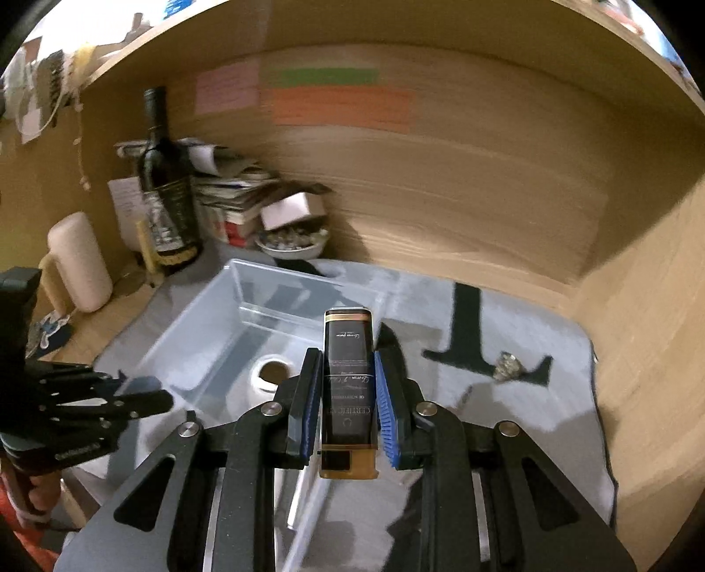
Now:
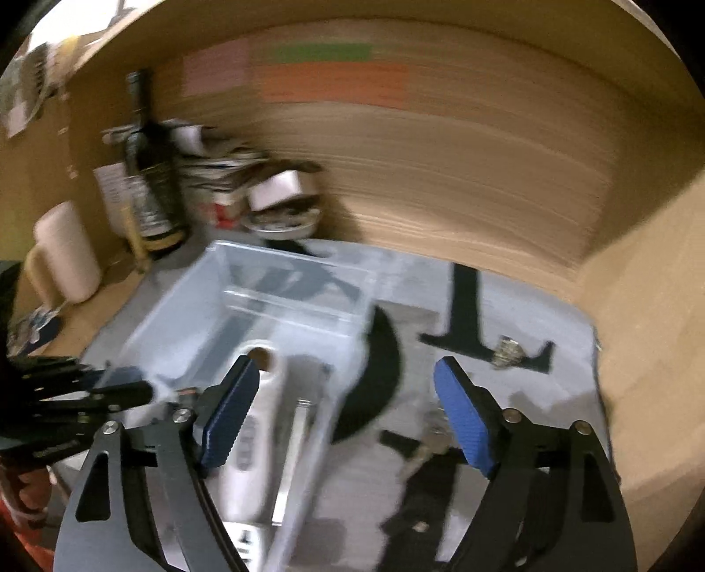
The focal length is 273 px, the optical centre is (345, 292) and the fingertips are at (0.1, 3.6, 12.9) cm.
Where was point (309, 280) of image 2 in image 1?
[318, 299]
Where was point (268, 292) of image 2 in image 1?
[279, 309]
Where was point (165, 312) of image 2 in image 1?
[182, 325]
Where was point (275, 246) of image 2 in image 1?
[287, 265]
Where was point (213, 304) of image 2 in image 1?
[228, 319]
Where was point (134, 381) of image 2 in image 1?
[153, 390]
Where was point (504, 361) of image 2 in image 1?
[504, 375]
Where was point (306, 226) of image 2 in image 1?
[315, 246]
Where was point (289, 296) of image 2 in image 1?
[299, 313]
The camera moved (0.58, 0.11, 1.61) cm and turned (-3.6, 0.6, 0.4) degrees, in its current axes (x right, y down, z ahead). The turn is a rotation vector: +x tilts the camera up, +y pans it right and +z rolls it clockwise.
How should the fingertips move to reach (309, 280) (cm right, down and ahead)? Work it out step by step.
In image 1: (318, 299)
Lens distortion: small
With the camera's turn undone = (318, 299) rotated by (3.6, -0.6, -0.4) degrees = (315, 282)
Shift in x = 315 − 309 = 6 px, too small to triangulate
Estimated depth ≈ 24.7 cm
Right of the camera = (x − centre x) × depth ÷ focal length = (309 − 345) × 24.7 ÷ 273 = -3.3 cm
Down from the camera = (y − centre y) × depth ÷ focal length = (280 − 292) × 24.7 ÷ 273 = -1.1 cm
Offset = (right, down, depth) − fingertips = (-3.3, -1.1, 24.7) − (0.1, 3.6, 12.9) = (-3.4, -4.7, 11.8) cm
Would the fingertips close on that exact spot? no
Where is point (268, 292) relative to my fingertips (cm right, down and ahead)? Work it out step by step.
In image 1: (279, 309)
Lens distortion: small
With the camera's turn undone = (279, 309) rotated by (3.6, -0.6, -0.4) degrees = (276, 292)
Shift in x = 276 − 268 = 8 px, too small to triangulate
Estimated depth ≈ 27.3 cm
Right of the camera ≈ -7.9 cm
Down from the camera ≈ 0.0 cm
Offset = (right, down, depth) − fingertips = (-7.9, 0.0, 27.3) − (0.1, 3.6, 12.9) = (-8.0, -3.6, 14.4) cm
Would the fingertips close on that exact spot? no
